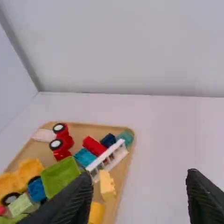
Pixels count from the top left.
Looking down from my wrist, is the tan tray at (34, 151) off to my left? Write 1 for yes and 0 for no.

1

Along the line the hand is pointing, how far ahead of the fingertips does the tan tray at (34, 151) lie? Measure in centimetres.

28.5

